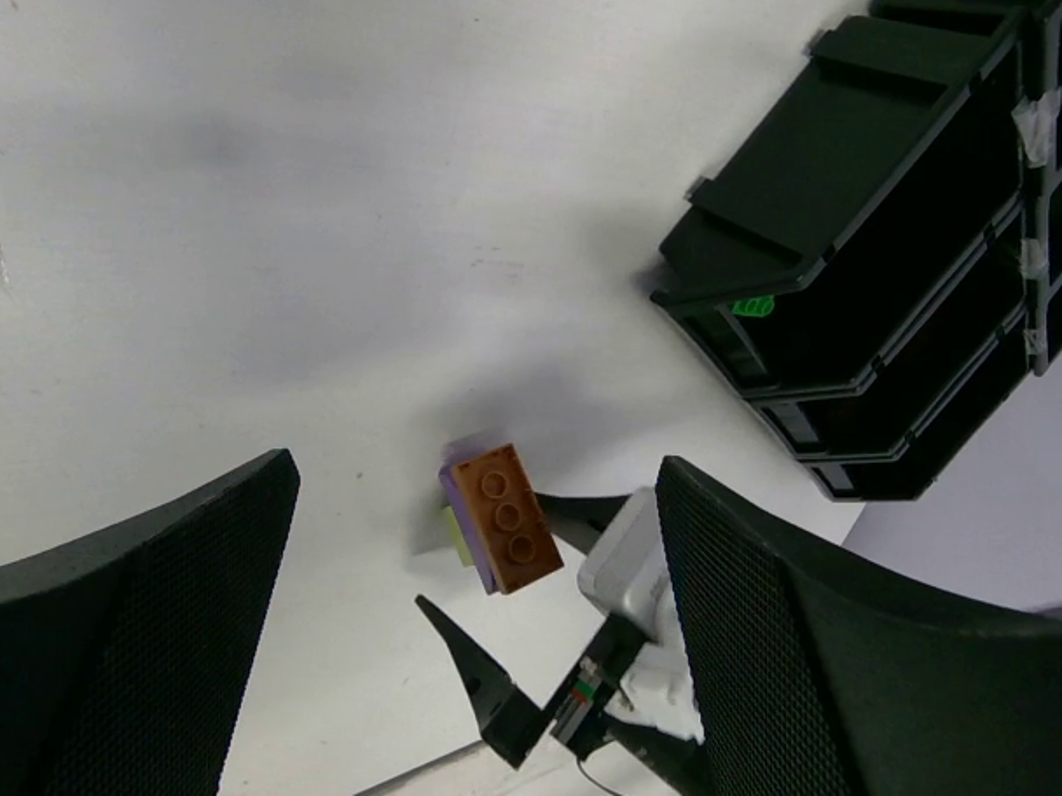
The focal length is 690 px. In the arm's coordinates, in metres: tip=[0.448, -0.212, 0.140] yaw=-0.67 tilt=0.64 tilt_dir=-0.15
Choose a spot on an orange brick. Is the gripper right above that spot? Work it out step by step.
Orange brick: at (493, 482)
Spot straight below the gripper: (286, 259)
Gap right in the picture ≈ 0.068 m
Gap up in the picture ≈ -0.113 m
Picture right, in the arm's axes = (cos(yaw), sin(yaw)) = (cos(-0.67), sin(-0.67)) = (0.784, -0.621)
Picture up, in the arm's axes = (-sin(yaw), cos(yaw)) = (0.621, 0.784)
Move = gap right × picture right + gap up × picture up = 0.068 × (0.784, -0.621) + (-0.113) × (0.621, 0.784) = (-0.017, -0.131) m
Target = tip + move = (0.448, -0.212) + (-0.017, -0.131) = (0.431, -0.343) m
Distance to move = √((-0.017)² + (-0.131)²) = 0.132 m
Lined up (within 0.02 m)? 0.132 ≥ 0.02, so no
